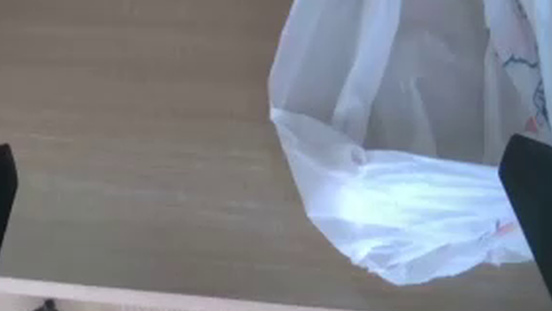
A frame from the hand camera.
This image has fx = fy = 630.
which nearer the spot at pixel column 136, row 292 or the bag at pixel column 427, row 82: The spot at pixel column 136, row 292.
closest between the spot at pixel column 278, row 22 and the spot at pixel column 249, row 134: The spot at pixel column 249, row 134.
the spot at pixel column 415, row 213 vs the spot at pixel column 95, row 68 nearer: The spot at pixel column 415, row 213.
